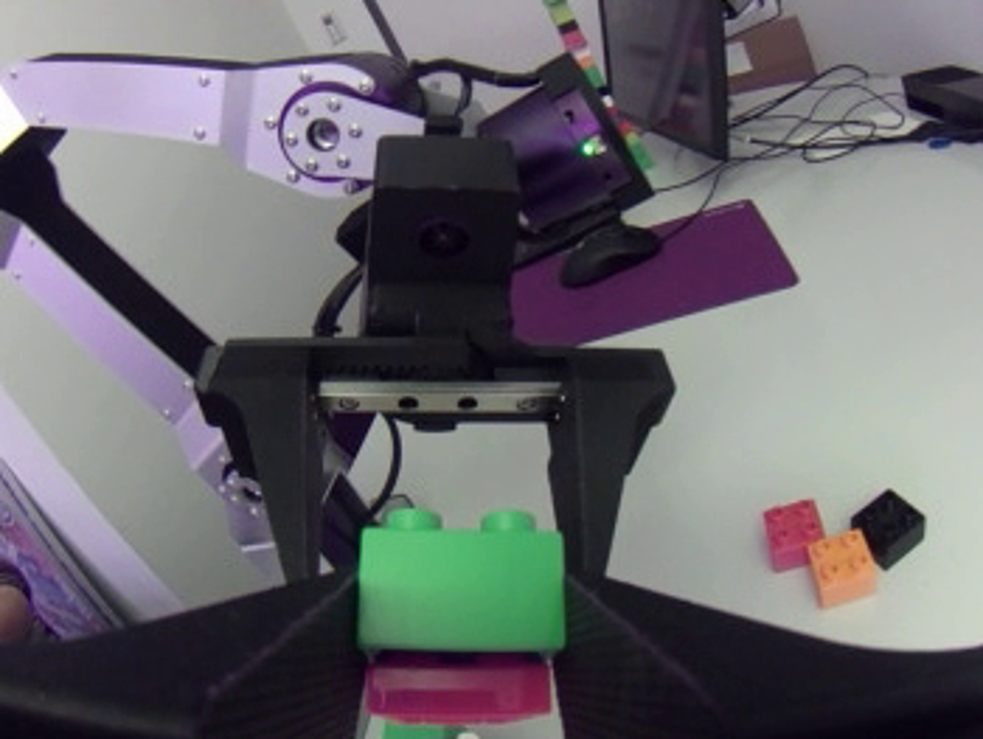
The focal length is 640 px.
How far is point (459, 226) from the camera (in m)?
0.184
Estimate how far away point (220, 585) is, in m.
1.362
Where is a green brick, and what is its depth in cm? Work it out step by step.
Location: (459, 588)
Endpoints: (360, 580), (563, 580)
Span in pixels = 563 − 360 = 203 px
Actual span ≈ 3.1 cm
Depth = focal length × actual span / span in pixels = 640 × 3.1 / 203 = 9.8 cm
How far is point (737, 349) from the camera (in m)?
0.491
